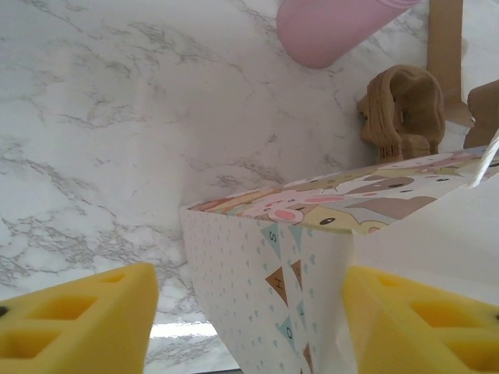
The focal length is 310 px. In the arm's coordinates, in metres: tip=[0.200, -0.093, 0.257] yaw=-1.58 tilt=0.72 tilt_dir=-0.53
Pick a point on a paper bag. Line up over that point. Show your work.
Paper bag: at (273, 251)
Going straight down, the gripper lands at: (159, 234)
Offset right in the image ~ 0.020 m
Offset up in the image ~ 0.005 m, after correcting for the viewing angle (in raw pixels, the point is below the landing spot)
Image right, in the arm's axes = (cos(yaw), sin(yaw)) = (cos(-1.58), sin(-1.58)) = (-0.009, -1.000)
Image up, in the arm's axes = (-sin(yaw), cos(yaw)) = (1.000, -0.009)
Move = offset right * image right + offset up * image up = 0.020 * (-0.009, -1.000) + 0.005 * (1.000, -0.009) = (0.005, -0.020) m
New position = tip + move = (0.200, -0.093) + (0.005, -0.020) = (0.205, -0.113) m
Length of the move = sqrt(0.005**2 + (-0.020)**2) = 0.021 m
Lined up already (within 0.02 m)? 0.021 >= 0.02, so no
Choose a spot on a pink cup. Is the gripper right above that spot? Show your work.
Pink cup: at (317, 30)
Going straight down, the gripper lands at: (159, 234)
Offset right in the image ~ 0.160 m
Offset up in the image ~ 0.232 m
Image right, in the arm's axes = (cos(yaw), sin(yaw)) = (cos(-1.58), sin(-1.58)) = (-0.009, -1.000)
Image up, in the arm's axes = (-sin(yaw), cos(yaw)) = (1.000, -0.009)
Move = offset right * image right + offset up * image up = 0.160 * (-0.009, -1.000) + 0.232 * (1.000, -0.009) = (0.231, -0.162) m
New position = tip + move = (0.200, -0.093) + (0.231, -0.162) = (0.431, -0.255) m
Length of the move = sqrt(0.231**2 + (-0.162)**2) = 0.282 m
Lined up (within 0.02 m)? 0.282 >= 0.02, so no
